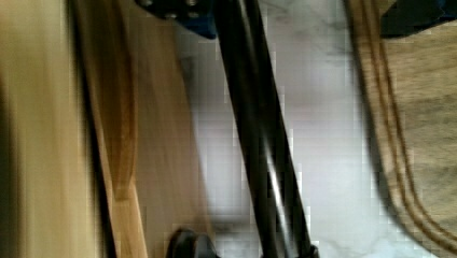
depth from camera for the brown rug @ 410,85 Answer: ~202 millimetres
